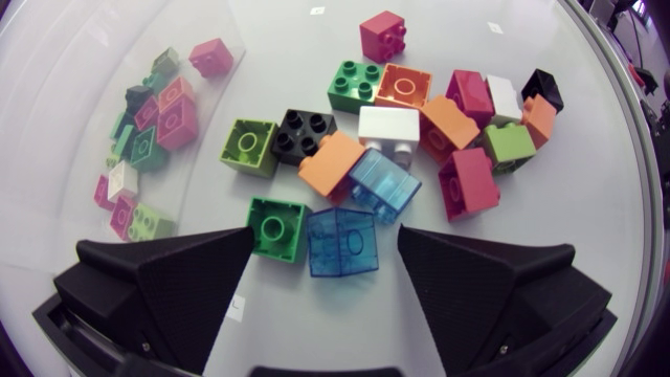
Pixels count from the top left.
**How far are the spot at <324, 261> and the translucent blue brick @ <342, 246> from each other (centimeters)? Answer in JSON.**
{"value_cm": 1.1}

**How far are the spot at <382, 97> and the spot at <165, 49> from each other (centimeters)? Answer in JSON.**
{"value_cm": 14.3}

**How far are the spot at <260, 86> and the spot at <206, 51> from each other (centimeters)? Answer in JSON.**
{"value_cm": 5.6}

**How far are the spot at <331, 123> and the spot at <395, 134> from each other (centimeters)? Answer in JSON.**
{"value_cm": 4.2}

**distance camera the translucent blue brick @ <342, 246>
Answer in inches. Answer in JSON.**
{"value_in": 4.1}

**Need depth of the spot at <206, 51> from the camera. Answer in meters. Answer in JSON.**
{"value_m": 0.156}

